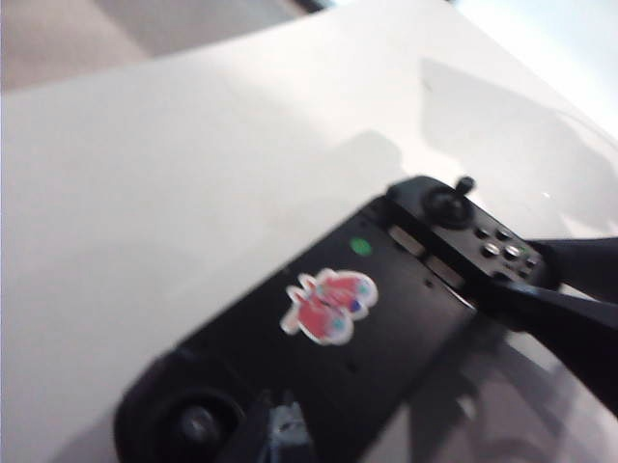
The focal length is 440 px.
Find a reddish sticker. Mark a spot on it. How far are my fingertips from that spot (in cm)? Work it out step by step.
Where the fingertips would meet: at (274, 407), depth ~ 9.5 cm
Reddish sticker: at (331, 299), depth ~ 20.0 cm
Forward = object depth - fingertip depth = 20.0 - 9.5 = 10.5 cm
Right of the fingertips ~ 1.6 cm
Down from the fingertips ~ -0.7 cm
Straight-line distance = sqrt(forward**2 + right**2 + down**2) = sqrt(10.5**2 + 1.6**2 + (-0.7)**2) = 10.6 cm
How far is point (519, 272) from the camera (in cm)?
22.8
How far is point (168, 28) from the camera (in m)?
1.418
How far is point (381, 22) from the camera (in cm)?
41.9
